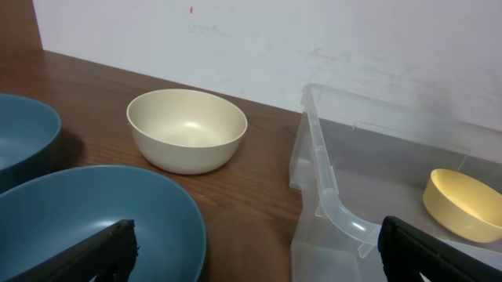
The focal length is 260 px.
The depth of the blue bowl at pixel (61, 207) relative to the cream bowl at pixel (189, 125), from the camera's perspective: closer.
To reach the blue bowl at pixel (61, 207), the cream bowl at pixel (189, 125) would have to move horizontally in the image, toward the left.
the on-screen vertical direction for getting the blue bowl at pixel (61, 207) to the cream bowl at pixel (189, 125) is up
